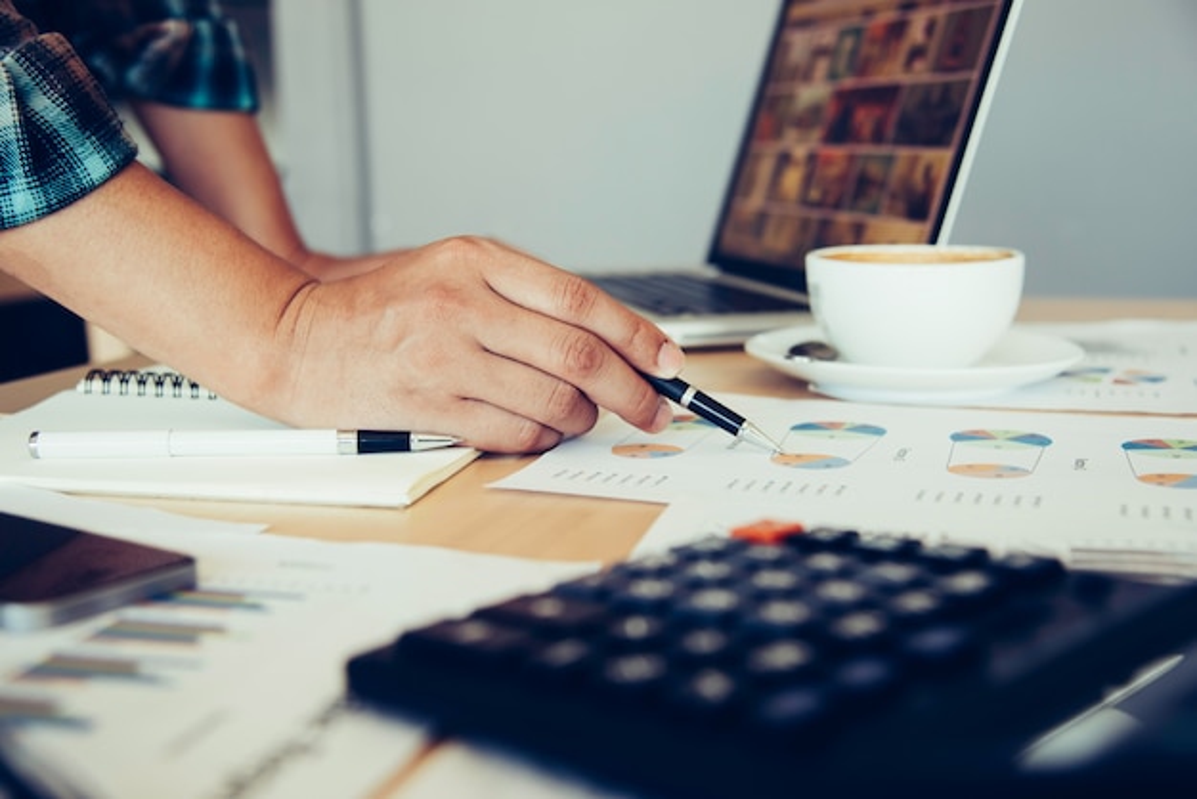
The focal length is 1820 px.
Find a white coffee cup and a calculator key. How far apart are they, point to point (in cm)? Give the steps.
White coffee cup: at (914, 302), depth: about 73.3 cm
Calculator key: at (708, 694), depth: about 42.5 cm
Difference across the image: about 14.8 cm
Depth difference = 73.3 - 42.5 = 30.8 cm
Straight-line distance = sqrt(difference across the image^2 + depth difference^2) = sqrt(14.8^2 + 30.8^2) = 34.2 cm
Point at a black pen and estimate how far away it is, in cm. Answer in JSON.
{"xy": [228, 442], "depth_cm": 65.8}
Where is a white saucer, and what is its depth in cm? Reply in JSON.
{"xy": [920, 383], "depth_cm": 72.6}
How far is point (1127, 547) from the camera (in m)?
0.541
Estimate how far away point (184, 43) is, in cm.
101.4
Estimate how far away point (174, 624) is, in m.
0.499
